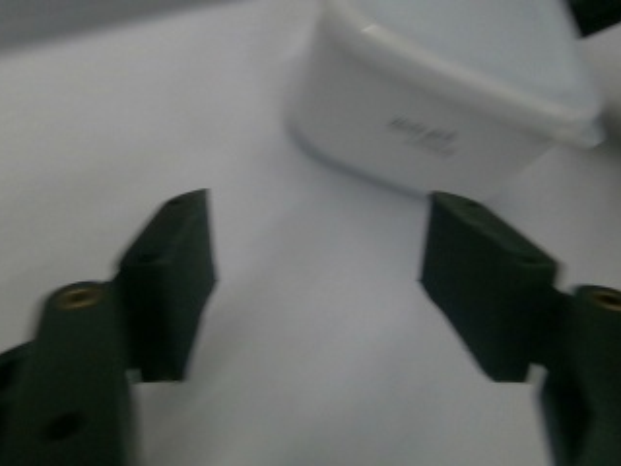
Query: Find the distance between the container at x=441, y=96 and the spot at pixel x=614, y=239.
Result: 15.1 cm
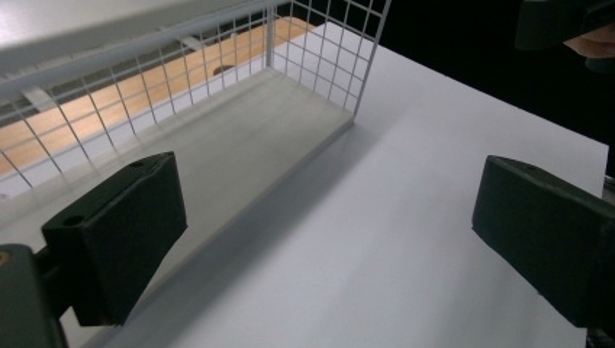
Query: Find the distance between the spot at pixel x=186, y=170 and the spot at pixel x=269, y=213.
Result: 9.4 cm
